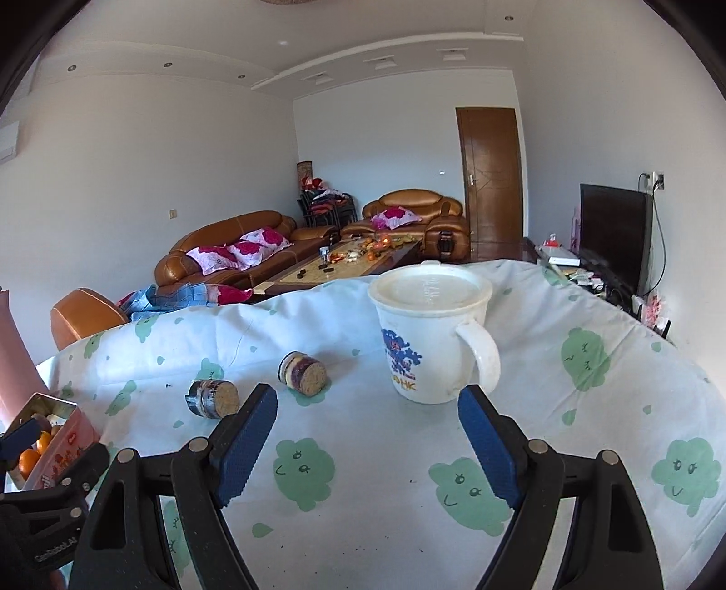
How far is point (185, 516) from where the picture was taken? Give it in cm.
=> 3.9 cm.
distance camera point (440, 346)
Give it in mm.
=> 190 mm.
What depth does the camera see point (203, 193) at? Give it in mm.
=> 2656 mm.
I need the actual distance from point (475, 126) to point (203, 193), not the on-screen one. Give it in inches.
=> 146.3 in.
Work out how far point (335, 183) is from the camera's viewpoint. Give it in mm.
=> 4258 mm.
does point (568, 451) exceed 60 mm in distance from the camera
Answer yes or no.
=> Yes.
